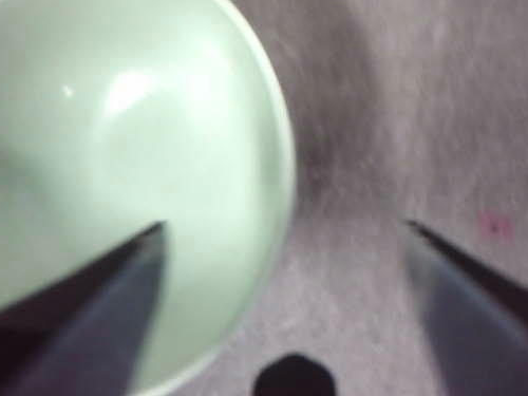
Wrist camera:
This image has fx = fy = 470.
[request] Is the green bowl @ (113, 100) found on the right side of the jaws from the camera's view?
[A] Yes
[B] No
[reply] [B] No
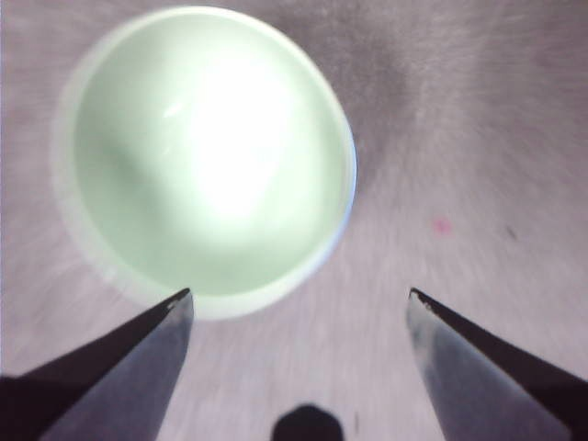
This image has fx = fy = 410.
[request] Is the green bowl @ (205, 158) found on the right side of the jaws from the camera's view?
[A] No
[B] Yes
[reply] [A] No
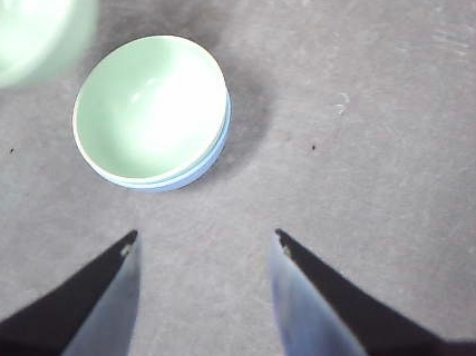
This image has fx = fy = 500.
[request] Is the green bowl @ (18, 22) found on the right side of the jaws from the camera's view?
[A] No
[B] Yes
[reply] [A] No
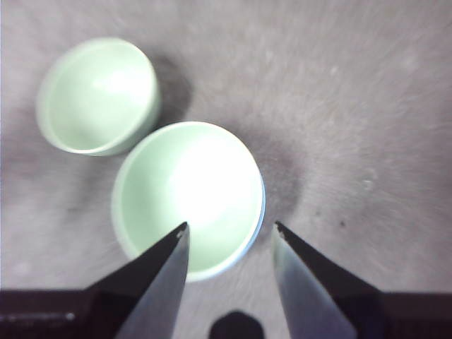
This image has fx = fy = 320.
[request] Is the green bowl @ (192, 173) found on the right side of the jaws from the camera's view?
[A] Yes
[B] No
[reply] [B] No
